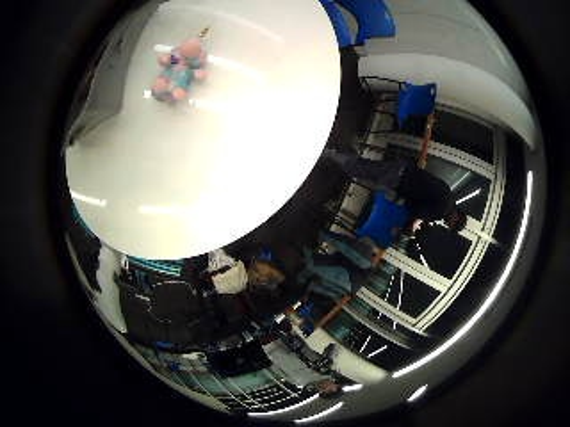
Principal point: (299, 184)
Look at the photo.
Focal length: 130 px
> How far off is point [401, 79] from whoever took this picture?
About 43.7 in.
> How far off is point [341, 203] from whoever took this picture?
About 83.8 in.
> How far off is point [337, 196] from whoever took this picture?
About 88.4 in.
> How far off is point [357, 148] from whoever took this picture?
About 87.8 in.
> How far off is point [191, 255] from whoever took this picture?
About 11.8 in.
